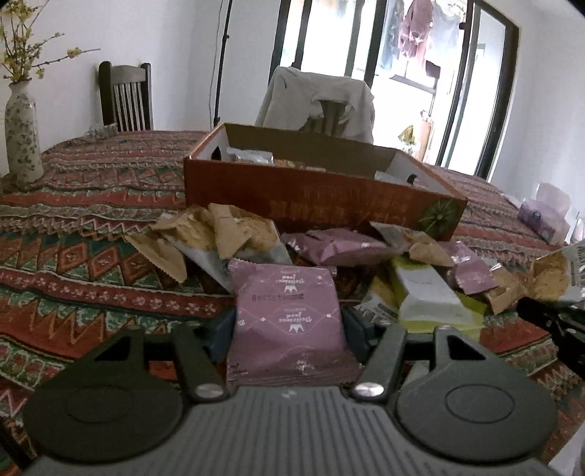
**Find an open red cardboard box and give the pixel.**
column 329, row 198

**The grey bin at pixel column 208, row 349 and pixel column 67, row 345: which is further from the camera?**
can't see any grey bin

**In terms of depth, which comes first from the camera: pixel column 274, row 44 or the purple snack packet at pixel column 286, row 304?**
the purple snack packet at pixel column 286, row 304

